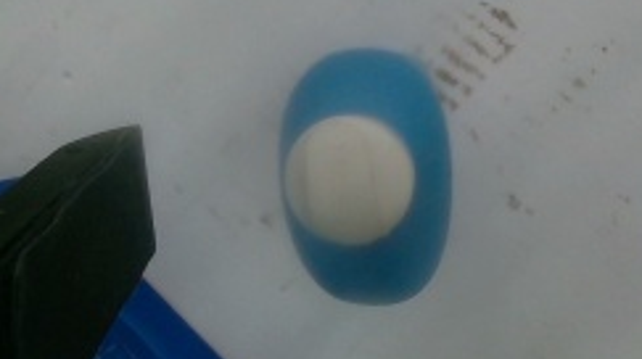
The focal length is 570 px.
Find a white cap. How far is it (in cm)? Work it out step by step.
Position in the image: (347, 170)
Endpoints: (286, 180), (413, 180)
Size in the image = 413 - 286 = 127 px
Physical size ~ 3.1 cm
Distance from the camera = focal length * physical size / size in the image = 570 * 3.1 / 127 = 13.9 cm
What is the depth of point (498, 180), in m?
0.320
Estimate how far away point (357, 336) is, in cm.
33.8
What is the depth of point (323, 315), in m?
0.340
